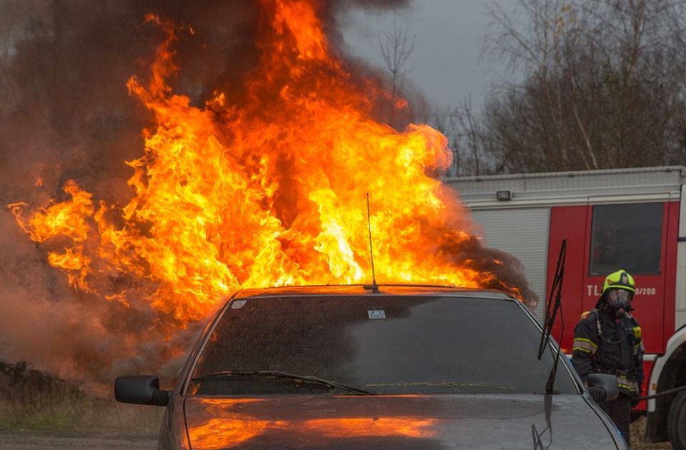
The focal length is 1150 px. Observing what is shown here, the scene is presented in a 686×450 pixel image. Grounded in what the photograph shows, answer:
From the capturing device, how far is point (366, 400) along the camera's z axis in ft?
15.4

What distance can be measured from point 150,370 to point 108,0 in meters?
3.62

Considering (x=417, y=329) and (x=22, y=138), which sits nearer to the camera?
(x=417, y=329)

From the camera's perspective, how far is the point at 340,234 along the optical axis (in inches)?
391

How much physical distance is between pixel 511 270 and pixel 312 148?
247cm

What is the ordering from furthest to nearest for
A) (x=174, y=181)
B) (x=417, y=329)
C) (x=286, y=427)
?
(x=174, y=181)
(x=417, y=329)
(x=286, y=427)

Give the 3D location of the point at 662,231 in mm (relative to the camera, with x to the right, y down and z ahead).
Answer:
(3372, 72, 12109)

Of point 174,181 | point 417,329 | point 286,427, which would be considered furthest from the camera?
point 174,181

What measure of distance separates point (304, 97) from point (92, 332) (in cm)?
323

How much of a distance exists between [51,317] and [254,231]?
2836mm

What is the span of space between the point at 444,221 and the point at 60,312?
403 cm

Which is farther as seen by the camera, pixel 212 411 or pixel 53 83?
pixel 53 83

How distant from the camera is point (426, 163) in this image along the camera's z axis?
36.0ft

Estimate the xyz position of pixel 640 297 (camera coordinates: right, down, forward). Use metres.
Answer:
(3.08, 0.75, 11.88)

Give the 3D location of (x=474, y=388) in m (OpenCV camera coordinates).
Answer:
(0.56, 0.71, 4.93)

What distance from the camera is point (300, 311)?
5.45m

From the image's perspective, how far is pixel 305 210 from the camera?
10.6 m

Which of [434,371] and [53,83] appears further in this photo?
[53,83]

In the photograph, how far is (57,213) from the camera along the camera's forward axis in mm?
11586

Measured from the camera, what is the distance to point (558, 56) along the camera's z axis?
85.5 feet

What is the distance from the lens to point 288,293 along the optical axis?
565 cm

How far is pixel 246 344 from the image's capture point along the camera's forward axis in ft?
17.3

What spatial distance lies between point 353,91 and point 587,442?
7.51m
